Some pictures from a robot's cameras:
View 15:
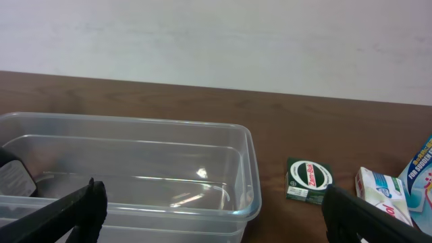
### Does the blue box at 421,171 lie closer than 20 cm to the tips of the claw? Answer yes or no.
no

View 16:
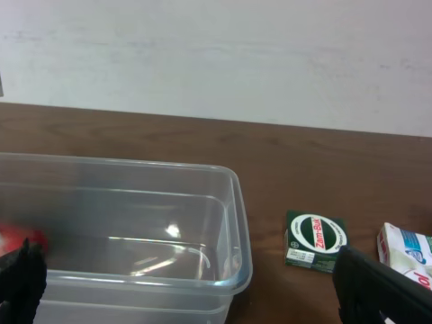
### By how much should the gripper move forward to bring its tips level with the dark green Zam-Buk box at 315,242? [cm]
about 16.2 cm

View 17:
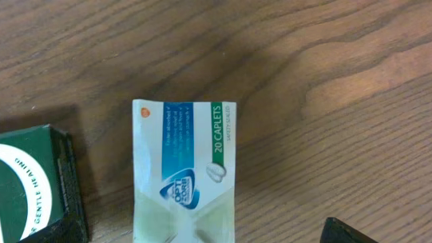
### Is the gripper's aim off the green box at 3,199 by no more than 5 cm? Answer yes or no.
no

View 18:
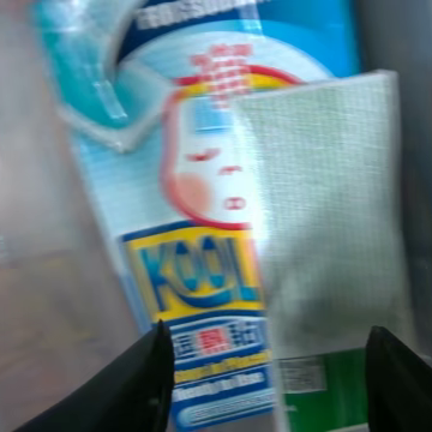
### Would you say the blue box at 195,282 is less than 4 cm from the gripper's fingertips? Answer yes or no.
no

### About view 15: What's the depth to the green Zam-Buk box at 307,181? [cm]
about 29.3 cm

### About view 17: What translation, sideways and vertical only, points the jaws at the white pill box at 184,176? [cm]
left by 0.8 cm; up by 0.9 cm

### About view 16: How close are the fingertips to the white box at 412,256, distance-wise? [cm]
about 28.1 cm

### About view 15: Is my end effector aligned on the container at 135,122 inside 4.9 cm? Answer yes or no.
no

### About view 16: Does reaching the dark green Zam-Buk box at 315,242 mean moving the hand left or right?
right

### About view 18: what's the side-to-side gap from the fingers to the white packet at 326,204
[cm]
right by 1.8 cm

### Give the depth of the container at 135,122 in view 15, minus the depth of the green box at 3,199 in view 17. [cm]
15.6 cm

